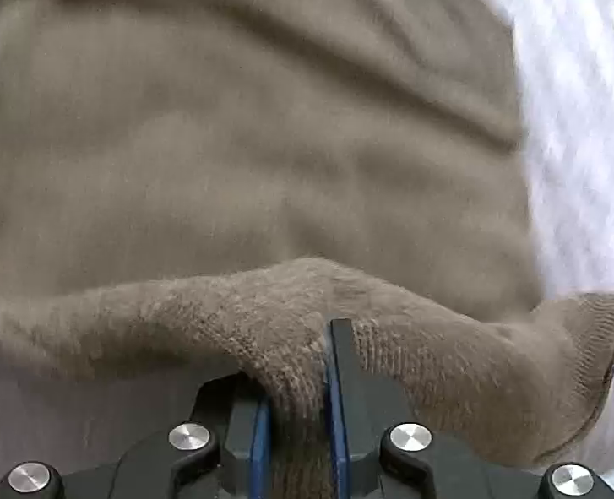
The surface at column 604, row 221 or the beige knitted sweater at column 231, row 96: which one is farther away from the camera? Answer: the surface at column 604, row 221
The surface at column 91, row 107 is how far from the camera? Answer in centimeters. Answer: approx. 21.8 cm
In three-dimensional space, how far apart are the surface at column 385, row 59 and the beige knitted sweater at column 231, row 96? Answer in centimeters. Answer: approx. 13.3 cm
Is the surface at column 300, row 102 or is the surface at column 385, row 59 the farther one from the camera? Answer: the surface at column 385, row 59
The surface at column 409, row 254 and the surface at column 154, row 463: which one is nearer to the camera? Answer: the surface at column 154, row 463
